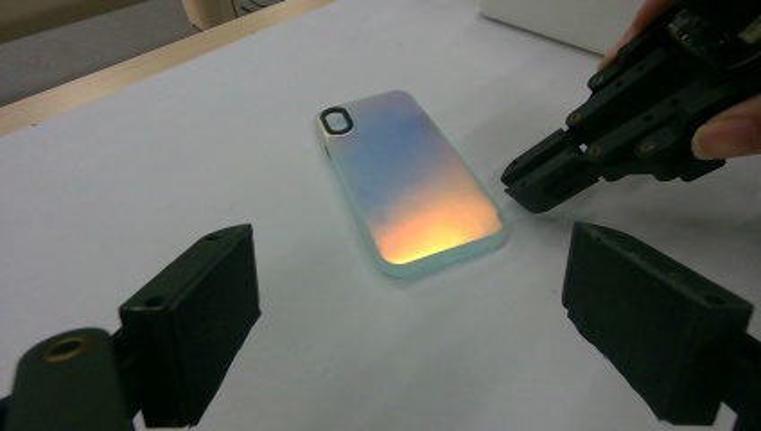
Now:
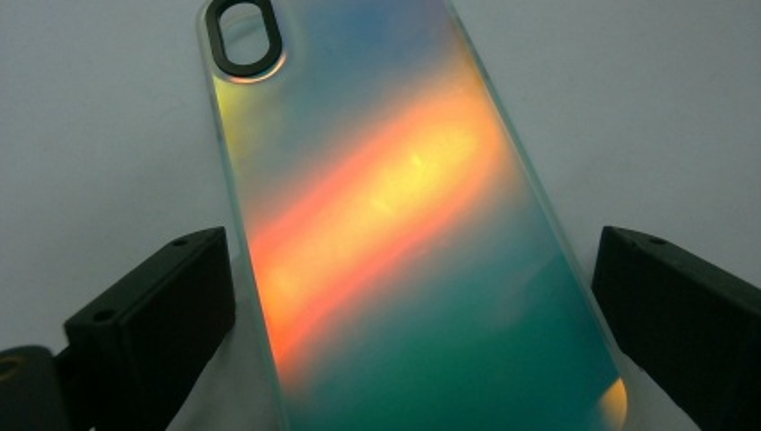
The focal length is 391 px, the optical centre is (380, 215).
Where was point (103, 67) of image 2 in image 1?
[269, 139]
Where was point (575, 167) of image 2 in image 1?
[483, 161]
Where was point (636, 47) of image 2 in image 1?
[507, 119]
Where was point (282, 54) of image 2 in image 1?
[353, 127]
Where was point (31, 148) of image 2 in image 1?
[241, 169]
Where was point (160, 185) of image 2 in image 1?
[301, 178]
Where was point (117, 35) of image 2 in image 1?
[274, 128]
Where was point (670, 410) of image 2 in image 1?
[529, 234]
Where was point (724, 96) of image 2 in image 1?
[547, 133]
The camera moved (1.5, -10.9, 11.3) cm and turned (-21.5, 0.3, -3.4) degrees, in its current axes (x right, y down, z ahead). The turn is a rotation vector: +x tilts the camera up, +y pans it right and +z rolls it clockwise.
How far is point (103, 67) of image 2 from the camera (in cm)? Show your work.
Same point in image 1: (269, 139)
Lens distortion: small
Corrected for the turn = (269, 139) rotated by (21.5, -0.3, 3.4) degrees = (258, -43)
Parallax in x = 258 − 103 = 155 px
Pixels from centre = 258 − 380 = -122 px
Depth = (focal length × move right − pixels from centre × move ahead) / parallax = (391 × 1.5 − (-122) × 11.3) / 155 = (586.5 − (-1378.6)) / 155 = 1965.1 / 155 = 12.7 cm
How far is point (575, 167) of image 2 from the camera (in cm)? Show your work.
Same point in image 1: (483, 161)
Lens distortion: small
Corrected for the turn = (483, 161) rotated by (21.5, -0.3, 3.4) degrees = (502, 3)
Parallax in y = 3 − 167 = -164 px
Pixels from centre = 3 − 215 = -212 px
Depth = (focal length × move down − pixels from centre × move ahead) / parallax = (391 × (-10.9) − (-212) × 11.3) / (-164) = (-4261.9 − (-2395.6)) / (-164) = -1866.3 / (-164) = 11.4 cm
